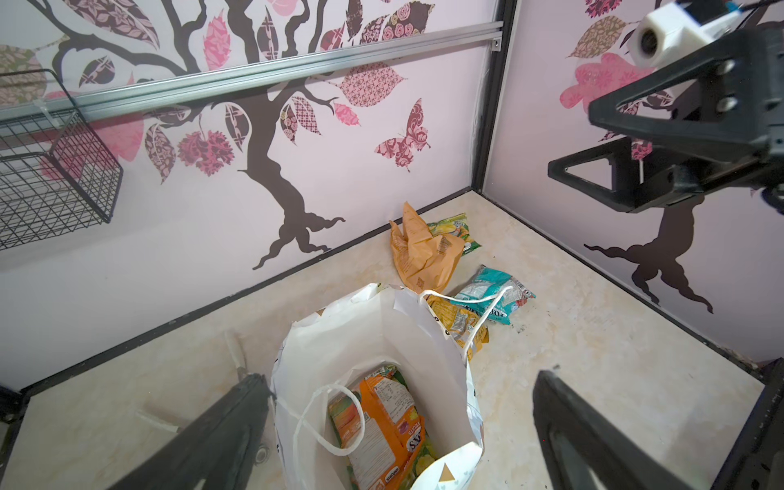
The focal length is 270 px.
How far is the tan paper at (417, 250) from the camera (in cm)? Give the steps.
True size ≈ 18.0 cm
Opposite edges: (391, 233), (451, 274)
Apparent size = √((451 − 391)² + (274 − 233)²) = 73 px
Distance from the camera = focal length × true size ÷ apparent size = 270 × 18.0 ÷ 73 = 66.6 cm
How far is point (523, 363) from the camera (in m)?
0.507
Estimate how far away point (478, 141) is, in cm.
88.7
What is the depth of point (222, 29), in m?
0.433
